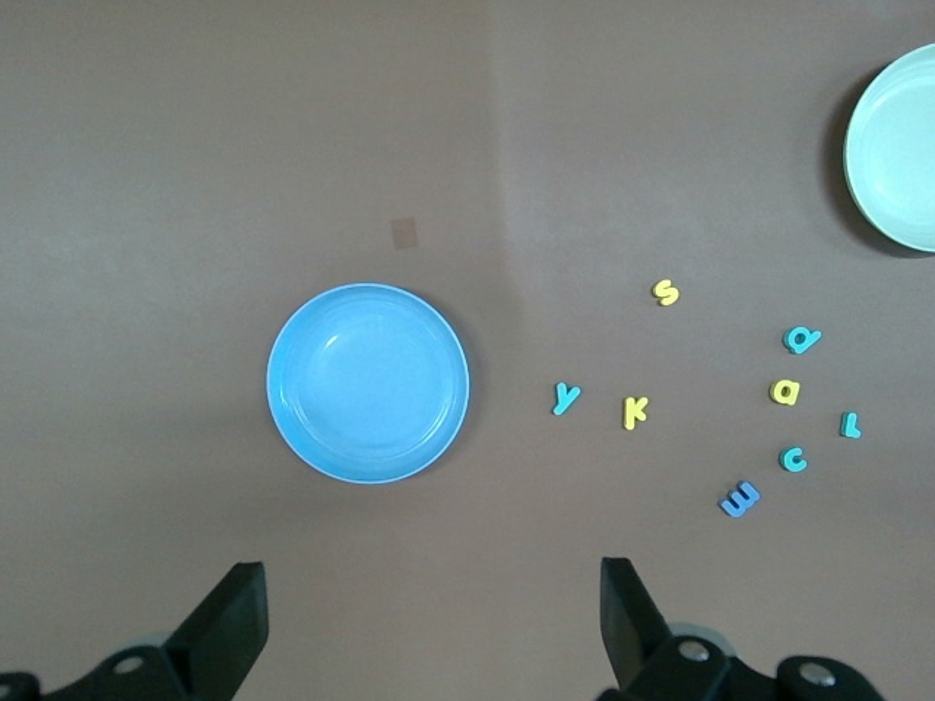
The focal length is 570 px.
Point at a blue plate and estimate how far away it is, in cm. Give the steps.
Pixel: (368, 386)
Opposite edges: (268, 383), (468, 383)
Apparent size = 468 - 268 = 200 px
Physical size ≈ 19.6 cm
Distance from the camera = focal length * physical size / apparent size = 570 * 19.6 / 200 = 55.9 cm
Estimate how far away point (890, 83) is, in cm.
54.0
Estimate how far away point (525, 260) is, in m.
0.568
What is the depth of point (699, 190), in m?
0.563
